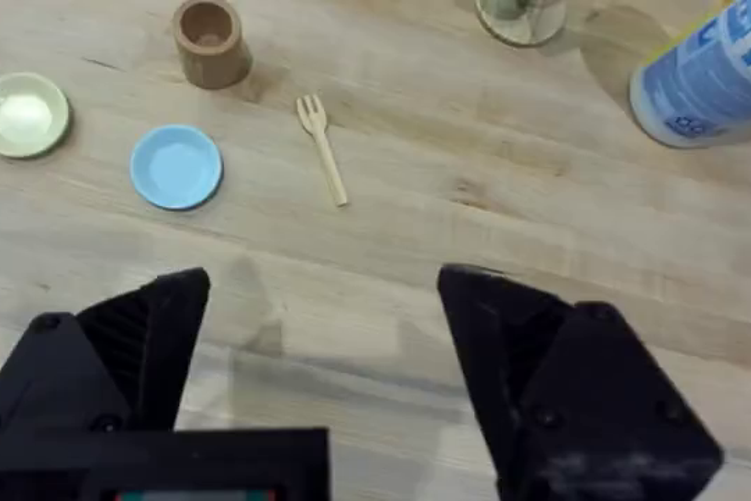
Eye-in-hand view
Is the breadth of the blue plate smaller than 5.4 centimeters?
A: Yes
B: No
B
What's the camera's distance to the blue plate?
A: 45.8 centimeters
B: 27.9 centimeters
A
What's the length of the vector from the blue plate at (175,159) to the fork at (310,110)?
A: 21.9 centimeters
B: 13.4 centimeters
B
